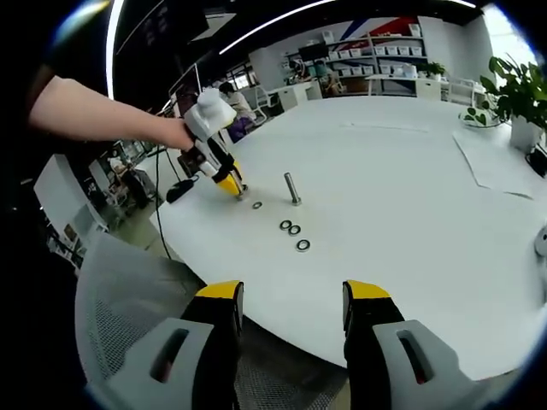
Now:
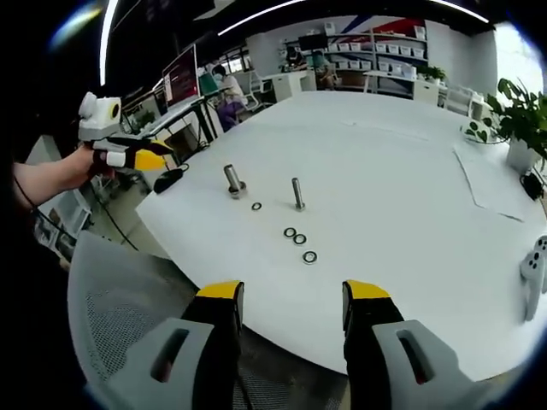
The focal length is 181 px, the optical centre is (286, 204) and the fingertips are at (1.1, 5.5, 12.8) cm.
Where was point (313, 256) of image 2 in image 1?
[307, 244]
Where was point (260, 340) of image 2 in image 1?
[264, 334]
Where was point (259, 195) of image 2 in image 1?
[260, 195]
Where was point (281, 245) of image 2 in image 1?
[278, 238]
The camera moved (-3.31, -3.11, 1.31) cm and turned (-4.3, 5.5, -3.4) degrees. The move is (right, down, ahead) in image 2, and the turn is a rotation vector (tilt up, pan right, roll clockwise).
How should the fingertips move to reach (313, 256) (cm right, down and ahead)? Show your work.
Same point in image 1: (307, 244)
Lens distortion: small
With the camera's turn undone = (307, 244) rotated by (4.3, -5.5, 3.4) degrees = (287, 230)
Parallax in x = 287 − 313 = -26 px
Pixels from centre = 287 − 286 = 1 px
Depth = (focal length × move right − pixels from centre × move ahead) ÷ parallax = (181 × (-3.31) − 1 × 1.31) ÷ (-26) = (-599.11 − 1.31) ÷ (-26) = -600.42 ÷ (-26) = 23.1 cm
Right of the camera ≈ 3.7 cm
Down from the camera ≈ 7.0 cm
From the fingertips = (right, down, depth) − fingertips = (3.7, 7.0, 23.1) − (1.1, 5.5, 12.8) = (2.6, 1.5, 10.3) cm
Is that point where the fingertips would close? no
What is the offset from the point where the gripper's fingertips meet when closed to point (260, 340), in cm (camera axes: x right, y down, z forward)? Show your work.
Same point in image 1: (264, 334)
Lens distortion: too large to triangulate
Depth by eye ≈ 16.7 cm
Right of the camera ≈ -3.1 cm
Down from the camera ≈ 16.1 cm
From the fingertips = (right, down, depth) − fingertips = (-3.1, 16.1, 16.7) − (1.1, 5.5, 12.8) = (-4.2, 10.6, 3.9) cm
Is that point where the fingertips would close? no
